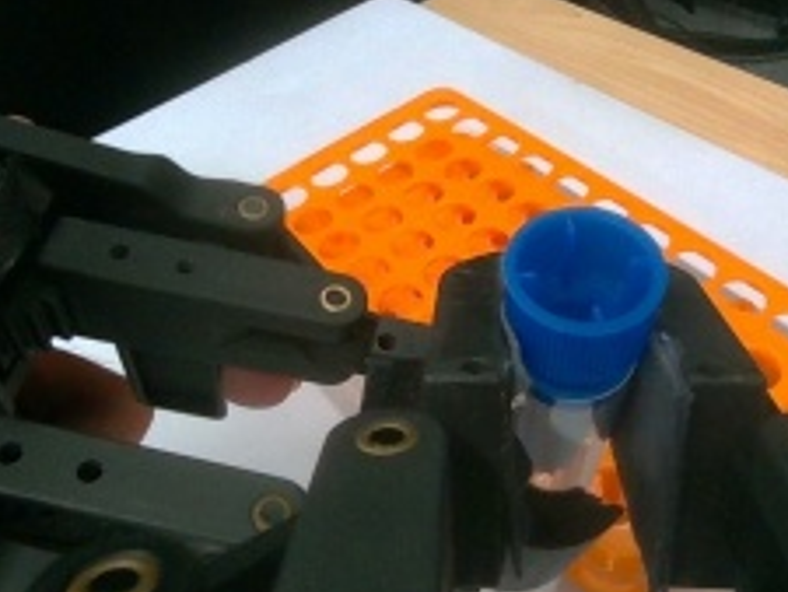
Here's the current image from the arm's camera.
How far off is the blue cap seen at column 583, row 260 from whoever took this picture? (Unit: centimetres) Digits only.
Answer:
7.4
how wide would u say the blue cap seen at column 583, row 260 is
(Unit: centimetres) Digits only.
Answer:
1.4
